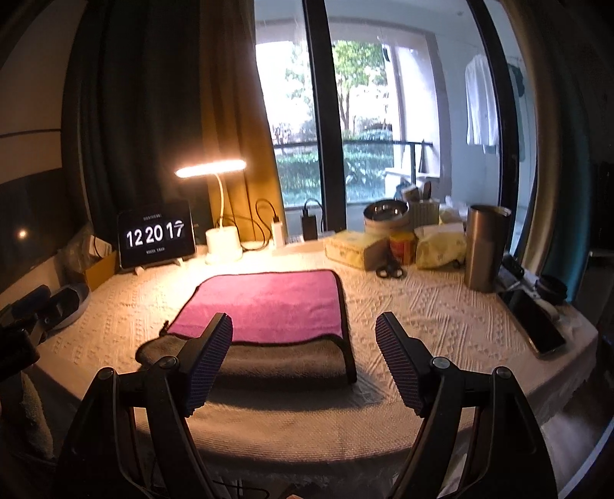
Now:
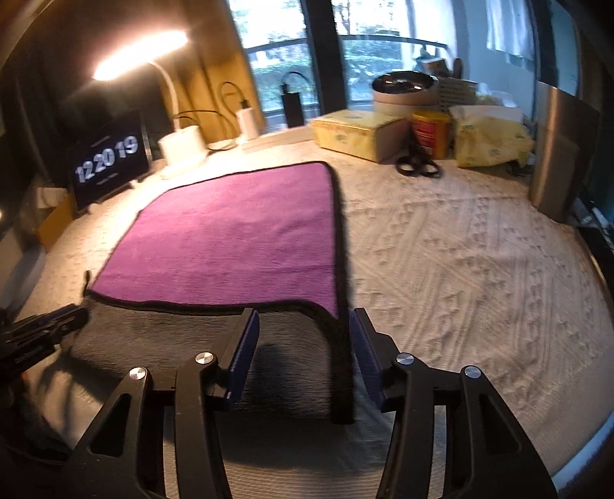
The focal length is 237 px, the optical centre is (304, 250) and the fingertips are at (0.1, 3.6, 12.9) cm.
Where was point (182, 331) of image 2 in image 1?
[263, 354]
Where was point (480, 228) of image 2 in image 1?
[423, 305]
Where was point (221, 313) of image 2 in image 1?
[286, 346]
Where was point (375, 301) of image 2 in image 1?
[362, 341]
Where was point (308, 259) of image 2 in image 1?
[327, 323]
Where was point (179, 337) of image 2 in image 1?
[262, 357]
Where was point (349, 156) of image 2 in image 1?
[347, 266]
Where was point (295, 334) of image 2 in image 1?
[326, 349]
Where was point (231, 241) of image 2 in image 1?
[281, 313]
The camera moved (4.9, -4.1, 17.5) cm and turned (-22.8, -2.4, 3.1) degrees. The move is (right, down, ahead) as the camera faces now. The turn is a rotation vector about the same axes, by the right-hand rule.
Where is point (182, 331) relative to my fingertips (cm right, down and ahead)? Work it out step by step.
Same point in image 1: (263, 354)
Lens distortion: too large to triangulate
Depth by eye ≈ 14.3 cm
Right of the camera ≈ -8.6 cm
Down from the camera ≈ 5.7 cm
Offset = (right, down, depth) - fingertips = (-8.6, 5.7, 14.3) - (0.1, 3.6, 12.9) = (-8.7, 2.1, 1.4) cm
Would closing now pinch that exact spot? no
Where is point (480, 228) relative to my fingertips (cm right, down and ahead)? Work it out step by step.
Same point in image 1: (423, 305)
Lens distortion: too large to triangulate
Depth by eye ≈ 17.6 cm
Right of the camera ≈ 16.4 cm
Down from the camera ≈ -2.0 cm
Offset = (right, down, depth) - fingertips = (16.4, -2.0, 17.6) - (0.1, 3.6, 12.9) = (16.3, -5.6, 4.7) cm
Would closing now pinch that exact spot? no
